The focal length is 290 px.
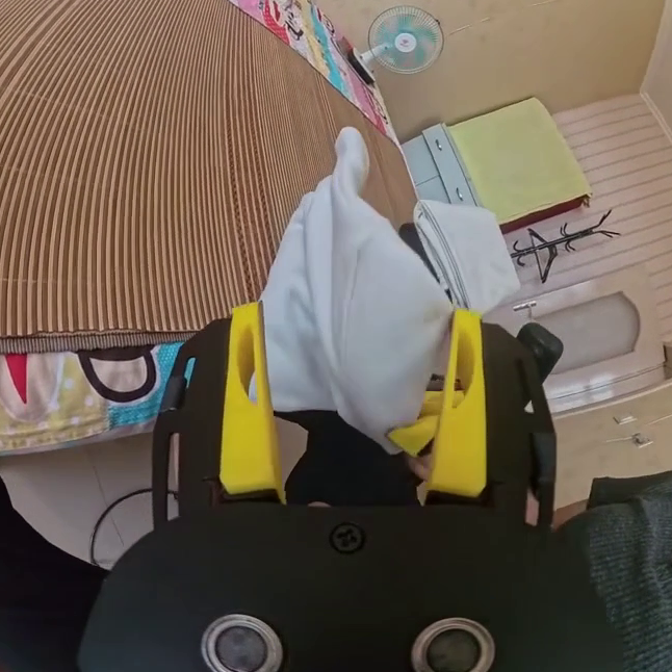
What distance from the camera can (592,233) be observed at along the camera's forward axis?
1682mm

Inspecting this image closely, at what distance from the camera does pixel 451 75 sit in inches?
55.90

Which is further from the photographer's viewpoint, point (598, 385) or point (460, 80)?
point (598, 385)

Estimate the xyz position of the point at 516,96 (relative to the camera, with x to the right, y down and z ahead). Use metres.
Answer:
(1.457, -1.939, 1.582)

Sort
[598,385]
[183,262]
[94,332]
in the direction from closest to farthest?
[94,332], [183,262], [598,385]

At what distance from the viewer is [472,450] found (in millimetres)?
67

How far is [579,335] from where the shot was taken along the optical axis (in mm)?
1954

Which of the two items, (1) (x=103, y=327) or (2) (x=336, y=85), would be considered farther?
(2) (x=336, y=85)

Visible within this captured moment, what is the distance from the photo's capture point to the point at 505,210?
1862 mm

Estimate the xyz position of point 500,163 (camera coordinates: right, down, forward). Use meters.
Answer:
(1.284, -1.333, 1.810)

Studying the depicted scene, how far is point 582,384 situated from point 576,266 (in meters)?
1.025

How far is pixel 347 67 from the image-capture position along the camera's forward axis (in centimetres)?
98.9

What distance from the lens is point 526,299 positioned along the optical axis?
2.106m

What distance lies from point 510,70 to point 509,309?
76.13 inches

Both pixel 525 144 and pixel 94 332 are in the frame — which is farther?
pixel 525 144

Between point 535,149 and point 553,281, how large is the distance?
1.089m

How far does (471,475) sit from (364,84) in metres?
1.623

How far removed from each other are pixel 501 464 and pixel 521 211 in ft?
7.892

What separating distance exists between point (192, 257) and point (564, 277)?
8.523ft

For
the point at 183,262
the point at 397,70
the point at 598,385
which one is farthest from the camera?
the point at 598,385

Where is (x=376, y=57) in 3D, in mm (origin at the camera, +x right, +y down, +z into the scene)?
(180, -1432, 1076)

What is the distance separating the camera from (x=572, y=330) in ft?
6.510

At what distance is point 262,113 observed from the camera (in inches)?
17.28
